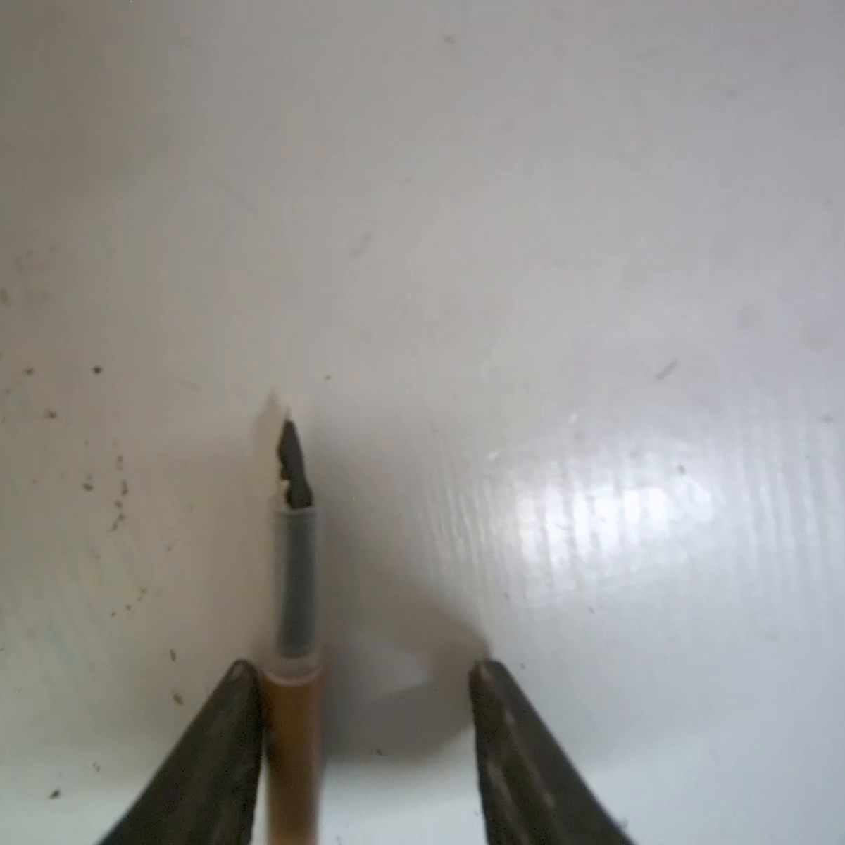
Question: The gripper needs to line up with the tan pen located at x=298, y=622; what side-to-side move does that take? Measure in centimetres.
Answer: left 1.3

